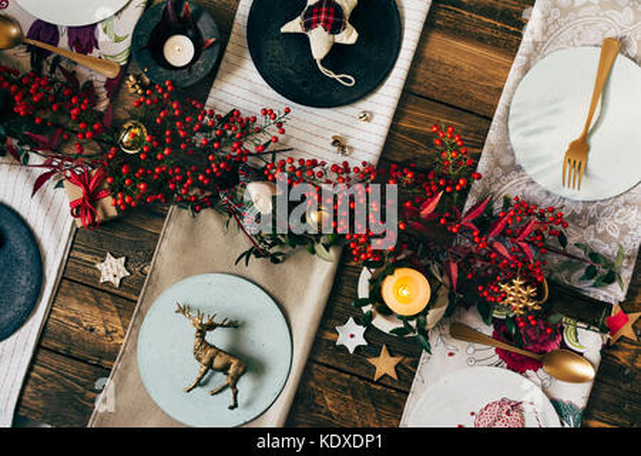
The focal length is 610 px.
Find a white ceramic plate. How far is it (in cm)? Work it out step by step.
Pixel: (476, 396)
Edge pixels: (416, 402), (546, 396)
Span in pixels = √((546 - 416)² + (402 - 396)²) = 130 px
Real span ≈ 17.3 cm
Distance from the camera = focal length × real span / span in pixels = 610 × 17.3 / 130 = 81.2 cm
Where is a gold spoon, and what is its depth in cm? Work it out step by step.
Pixel: (549, 359)
Edge pixels: (450, 328), (593, 375)
Span in pixels = √((593 - 450)² + (375 - 328)²) = 151 px
Real span ≈ 19.3 cm
Distance from the camera = focal length × real span / span in pixels = 610 × 19.3 / 151 = 78.0 cm
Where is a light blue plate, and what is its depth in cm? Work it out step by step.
Pixel: (240, 342)
Edge pixels: (143, 382), (284, 318)
Span in pixels = √((284 - 143)² + (382 - 318)²) = 155 px
Real span ≈ 20.8 cm
Distance from the camera = focal length × real span / span in pixels = 610 × 20.8 / 155 = 81.9 cm
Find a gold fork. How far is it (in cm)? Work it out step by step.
Pixel: (581, 143)
Edge pixels: (569, 187), (613, 39)
Span in pixels = √((613 - 569)² + (187 - 39)²) = 154 px
Real span ≈ 19.9 cm
Distance from the camera = focal length × real span / span in pixels = 610 × 19.9 / 154 = 78.8 cm
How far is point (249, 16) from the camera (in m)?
0.808
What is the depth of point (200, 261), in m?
0.830
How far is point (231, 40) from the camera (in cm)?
82.7
